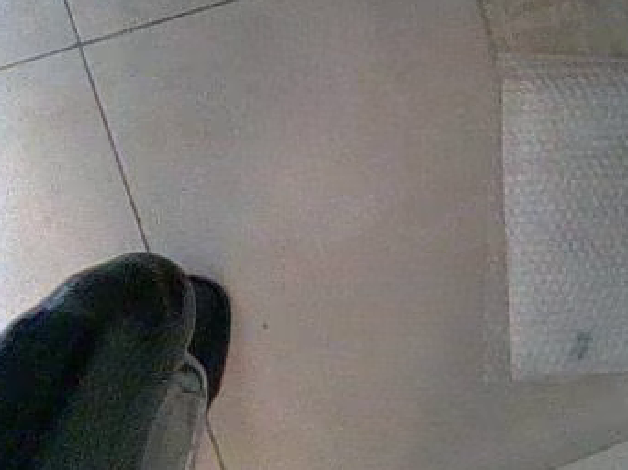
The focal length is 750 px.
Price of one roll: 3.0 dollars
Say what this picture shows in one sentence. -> A light tiled floor is seen from above, with a dark rounded object at the lower left and a sheet of what looks like bubble wrap at the right.
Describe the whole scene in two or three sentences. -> The view looks down on a pale beige-grey tiled floor with thin dark lines between the tiles. A dark, rounded object with a greyish lower part pokes in from the lower left. On the right lies a whitish, translucent sheet with a bumpy texture like bubble wrap, with a small dark mark near its bottom.
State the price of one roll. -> One roll costs 3.0 dollars.
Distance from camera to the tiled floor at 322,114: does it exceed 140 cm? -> No
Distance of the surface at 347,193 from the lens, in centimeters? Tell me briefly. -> Looks like 63.6 cm.
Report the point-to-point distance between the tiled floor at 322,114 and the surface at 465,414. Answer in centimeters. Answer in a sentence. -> It comes to 29.2 cm.
